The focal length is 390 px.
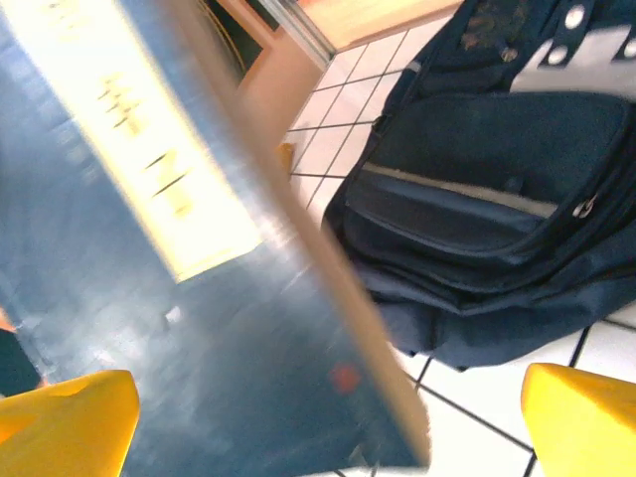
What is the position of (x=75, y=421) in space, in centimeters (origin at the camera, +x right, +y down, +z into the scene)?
(-4.5, 3.3, 7.2)

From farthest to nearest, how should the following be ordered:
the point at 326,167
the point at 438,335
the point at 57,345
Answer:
the point at 326,167
the point at 438,335
the point at 57,345

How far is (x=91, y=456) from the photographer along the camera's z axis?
0.077m

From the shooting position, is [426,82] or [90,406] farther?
[426,82]

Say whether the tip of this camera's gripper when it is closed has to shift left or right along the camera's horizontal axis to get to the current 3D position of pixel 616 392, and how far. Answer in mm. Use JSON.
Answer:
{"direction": "right", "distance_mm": 54}

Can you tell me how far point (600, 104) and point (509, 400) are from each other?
0.722ft

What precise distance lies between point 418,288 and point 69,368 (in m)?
0.233

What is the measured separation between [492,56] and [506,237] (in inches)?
9.16

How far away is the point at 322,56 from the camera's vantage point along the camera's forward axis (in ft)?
2.854

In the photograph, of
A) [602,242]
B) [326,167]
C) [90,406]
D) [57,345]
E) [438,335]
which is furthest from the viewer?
[326,167]

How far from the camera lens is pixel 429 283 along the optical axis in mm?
299

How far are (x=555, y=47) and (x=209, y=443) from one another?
399 mm

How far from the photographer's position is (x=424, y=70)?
467 mm

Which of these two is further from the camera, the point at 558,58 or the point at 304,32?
the point at 304,32

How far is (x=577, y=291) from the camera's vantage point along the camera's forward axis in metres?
0.249

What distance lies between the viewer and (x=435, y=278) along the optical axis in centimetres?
29.8

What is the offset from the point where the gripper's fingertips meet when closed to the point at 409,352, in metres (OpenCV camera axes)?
(0.077, 0.060, 0.244)

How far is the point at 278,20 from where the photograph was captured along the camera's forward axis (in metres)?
0.813

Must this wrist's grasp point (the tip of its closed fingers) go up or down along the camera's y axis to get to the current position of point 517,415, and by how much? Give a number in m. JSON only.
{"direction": "down", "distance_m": 0.087}

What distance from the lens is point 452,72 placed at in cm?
42.8

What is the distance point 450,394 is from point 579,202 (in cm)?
17.1

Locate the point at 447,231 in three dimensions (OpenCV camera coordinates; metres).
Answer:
(0.100, -0.009, 0.301)

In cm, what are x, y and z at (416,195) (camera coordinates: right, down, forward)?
(8.9, -4.3, 35.3)

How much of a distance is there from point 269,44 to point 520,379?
0.785m

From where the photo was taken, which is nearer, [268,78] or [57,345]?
[57,345]

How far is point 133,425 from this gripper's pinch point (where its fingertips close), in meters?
0.048

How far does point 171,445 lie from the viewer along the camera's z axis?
0.136 m
